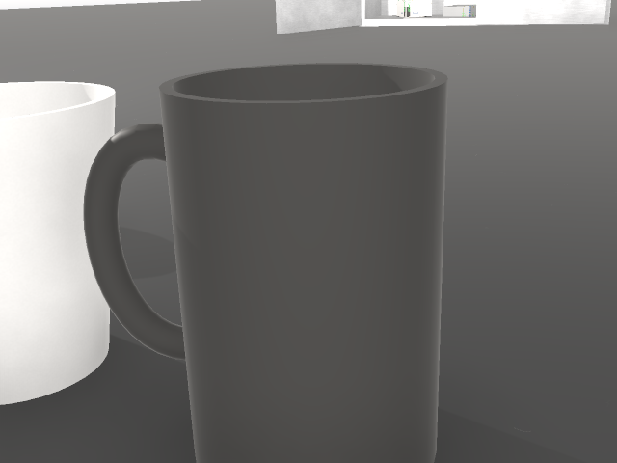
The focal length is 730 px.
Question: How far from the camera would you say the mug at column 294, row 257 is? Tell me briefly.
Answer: Somewhere near 16 cm.

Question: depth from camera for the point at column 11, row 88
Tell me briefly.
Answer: Somewhere near 27 cm.

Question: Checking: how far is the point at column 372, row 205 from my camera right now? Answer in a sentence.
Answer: I'd estimate 16 cm.

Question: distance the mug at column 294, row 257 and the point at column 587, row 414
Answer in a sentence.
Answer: That's roughly 12 cm.

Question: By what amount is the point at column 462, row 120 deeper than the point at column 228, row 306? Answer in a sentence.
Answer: That's about 49 cm.

